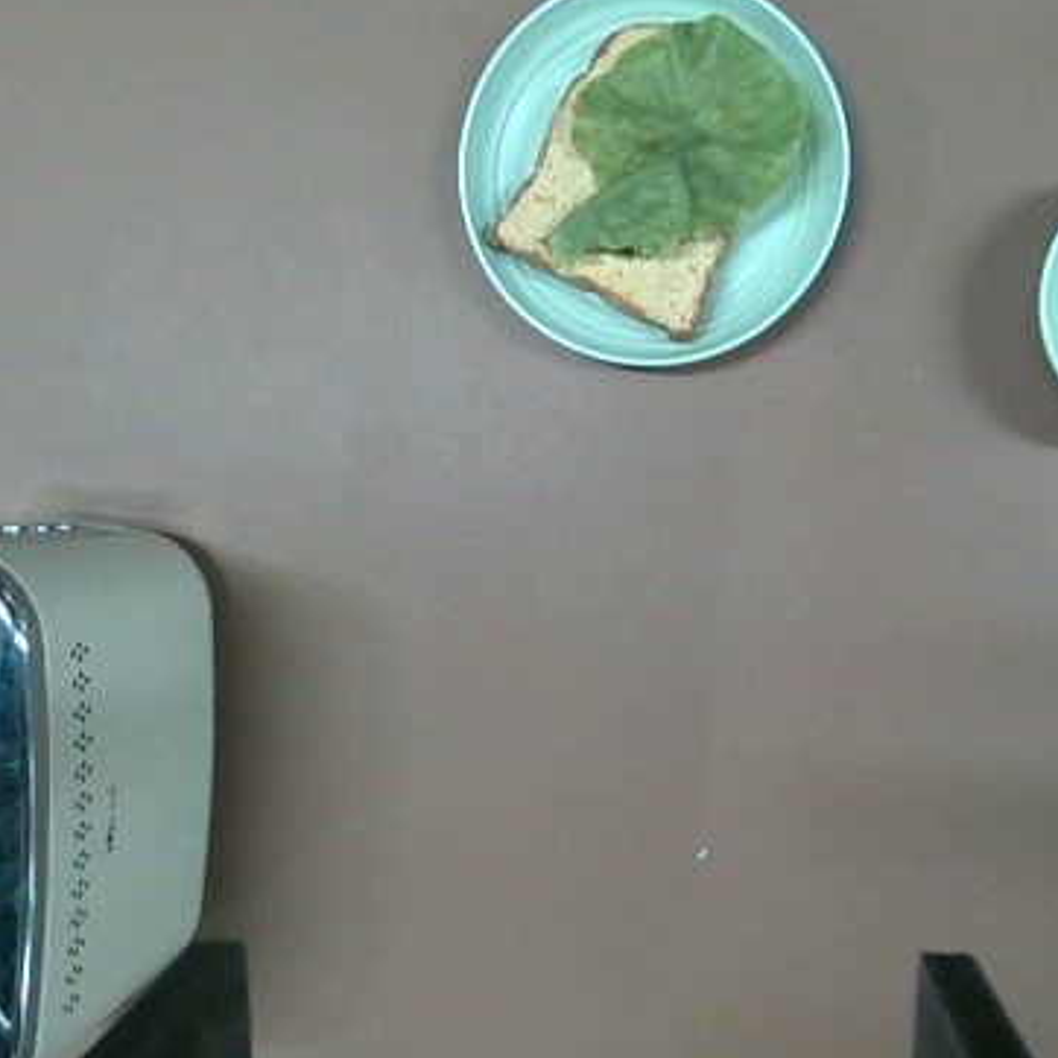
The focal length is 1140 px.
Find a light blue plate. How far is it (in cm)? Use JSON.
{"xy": [784, 244], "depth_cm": 58.5}
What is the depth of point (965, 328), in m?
0.591
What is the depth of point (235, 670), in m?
0.632
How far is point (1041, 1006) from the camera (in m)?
0.617
